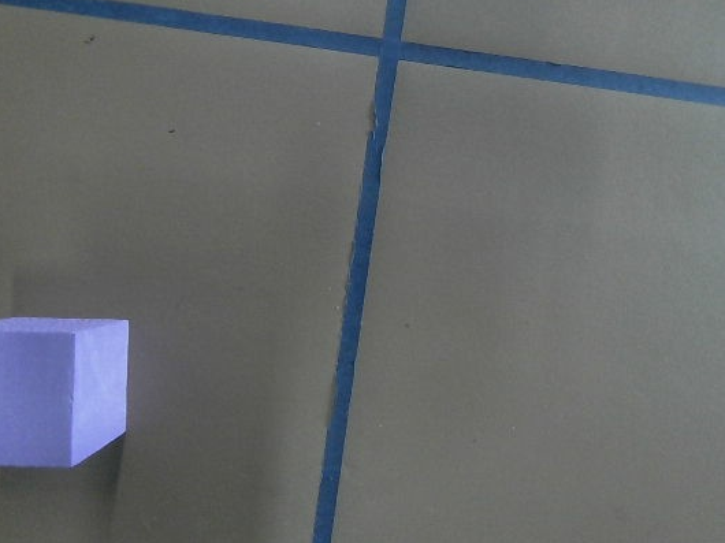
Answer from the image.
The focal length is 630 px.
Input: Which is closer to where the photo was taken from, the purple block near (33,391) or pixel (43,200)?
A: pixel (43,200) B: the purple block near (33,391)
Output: B
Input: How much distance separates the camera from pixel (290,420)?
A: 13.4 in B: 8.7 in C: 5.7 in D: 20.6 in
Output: A
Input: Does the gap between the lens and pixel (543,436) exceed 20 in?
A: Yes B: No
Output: B
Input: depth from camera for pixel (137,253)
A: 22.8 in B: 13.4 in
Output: B
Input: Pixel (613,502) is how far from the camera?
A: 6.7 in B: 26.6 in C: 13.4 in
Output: C
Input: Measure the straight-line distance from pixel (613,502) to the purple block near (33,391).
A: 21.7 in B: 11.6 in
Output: B
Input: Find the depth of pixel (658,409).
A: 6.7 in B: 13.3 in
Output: B
